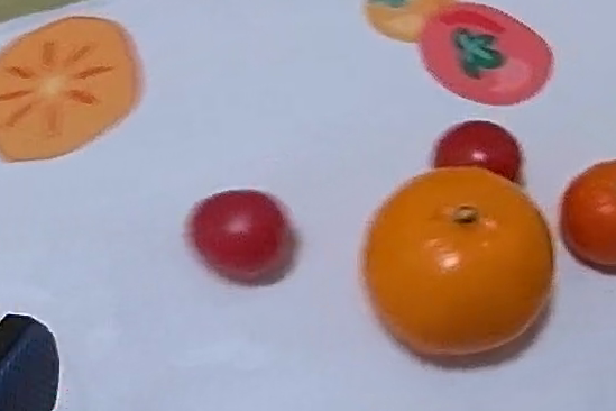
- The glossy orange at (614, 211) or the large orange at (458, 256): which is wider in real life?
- The large orange
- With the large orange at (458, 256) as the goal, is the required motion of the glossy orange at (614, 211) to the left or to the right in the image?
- Left
